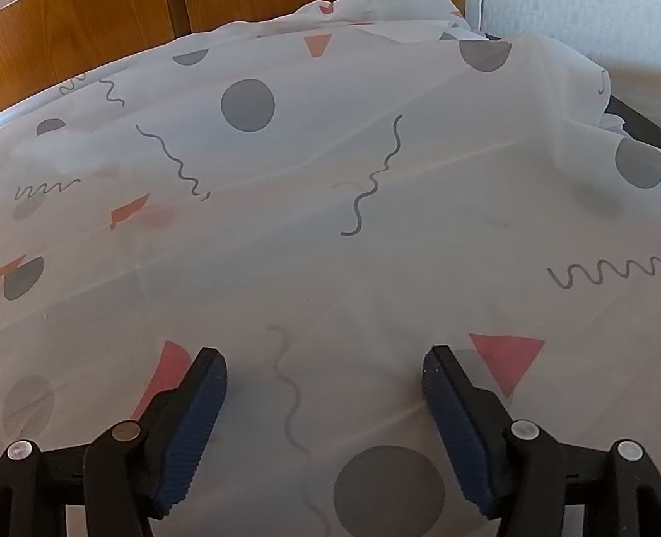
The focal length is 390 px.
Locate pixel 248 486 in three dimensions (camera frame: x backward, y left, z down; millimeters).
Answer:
(-98, 23, 63)

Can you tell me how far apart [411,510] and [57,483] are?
0.089 m

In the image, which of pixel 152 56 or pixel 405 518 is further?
pixel 152 56

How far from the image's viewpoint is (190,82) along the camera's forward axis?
25.5 centimetres

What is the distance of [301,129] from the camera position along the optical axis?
201mm

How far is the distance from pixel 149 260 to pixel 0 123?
0.338 meters

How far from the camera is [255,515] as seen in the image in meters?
0.092

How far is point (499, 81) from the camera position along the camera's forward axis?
179 mm

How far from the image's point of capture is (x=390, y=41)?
0.285 meters

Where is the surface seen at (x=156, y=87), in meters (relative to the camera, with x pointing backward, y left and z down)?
(-0.252, 0.134, -0.137)

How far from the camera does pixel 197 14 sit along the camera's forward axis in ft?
1.105

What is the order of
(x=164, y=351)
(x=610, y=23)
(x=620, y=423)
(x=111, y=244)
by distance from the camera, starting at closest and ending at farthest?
(x=620, y=423) → (x=164, y=351) → (x=111, y=244) → (x=610, y=23)

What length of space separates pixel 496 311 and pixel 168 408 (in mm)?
113

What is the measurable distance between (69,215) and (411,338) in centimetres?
20.2

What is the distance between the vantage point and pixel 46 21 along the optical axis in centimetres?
26.1

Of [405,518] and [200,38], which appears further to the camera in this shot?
[200,38]

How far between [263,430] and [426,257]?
0.089 metres

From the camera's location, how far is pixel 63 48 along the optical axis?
292mm

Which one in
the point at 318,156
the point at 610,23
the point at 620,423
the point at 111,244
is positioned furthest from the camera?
the point at 610,23

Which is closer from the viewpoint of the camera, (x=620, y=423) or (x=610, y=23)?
(x=620, y=423)

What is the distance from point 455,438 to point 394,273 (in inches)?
2.90

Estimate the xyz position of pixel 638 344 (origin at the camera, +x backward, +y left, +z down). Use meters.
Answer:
(-0.113, -0.119, 0.031)

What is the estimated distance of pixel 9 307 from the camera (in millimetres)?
145
